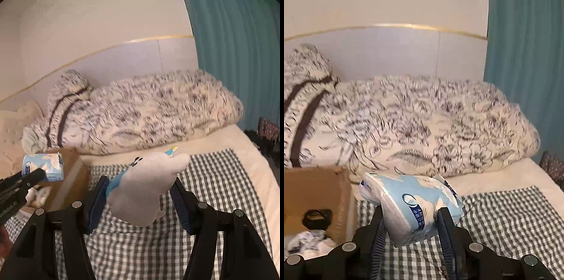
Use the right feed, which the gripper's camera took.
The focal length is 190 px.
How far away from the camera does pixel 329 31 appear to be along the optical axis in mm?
976

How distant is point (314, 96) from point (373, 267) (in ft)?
2.054

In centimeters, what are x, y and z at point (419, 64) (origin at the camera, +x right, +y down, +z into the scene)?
(-2.2, -49.8, 115.7)

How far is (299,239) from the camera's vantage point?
0.275m

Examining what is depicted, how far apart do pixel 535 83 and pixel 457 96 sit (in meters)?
0.984

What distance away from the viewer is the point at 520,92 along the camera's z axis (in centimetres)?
134.8

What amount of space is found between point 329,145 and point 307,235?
0.262 meters

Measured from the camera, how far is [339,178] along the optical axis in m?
0.367

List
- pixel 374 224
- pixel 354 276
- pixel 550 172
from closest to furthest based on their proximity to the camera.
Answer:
1. pixel 354 276
2. pixel 374 224
3. pixel 550 172

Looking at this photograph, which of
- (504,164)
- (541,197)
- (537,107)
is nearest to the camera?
(541,197)

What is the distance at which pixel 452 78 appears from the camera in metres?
1.218

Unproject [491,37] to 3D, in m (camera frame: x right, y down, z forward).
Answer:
(0.486, -0.744, 1.148)

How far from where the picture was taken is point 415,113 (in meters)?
0.660

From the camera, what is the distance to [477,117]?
0.709m

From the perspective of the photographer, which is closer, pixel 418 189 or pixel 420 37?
pixel 418 189

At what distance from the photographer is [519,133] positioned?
0.724 metres

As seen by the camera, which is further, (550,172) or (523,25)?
(550,172)

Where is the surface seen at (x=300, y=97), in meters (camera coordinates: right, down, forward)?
(-0.392, -0.152, 0.501)

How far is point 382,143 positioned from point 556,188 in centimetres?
65.0

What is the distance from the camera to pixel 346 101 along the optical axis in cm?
61.3

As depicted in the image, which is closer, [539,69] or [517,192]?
[517,192]

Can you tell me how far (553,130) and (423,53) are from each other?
1.415 m

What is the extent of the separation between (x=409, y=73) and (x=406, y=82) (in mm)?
450
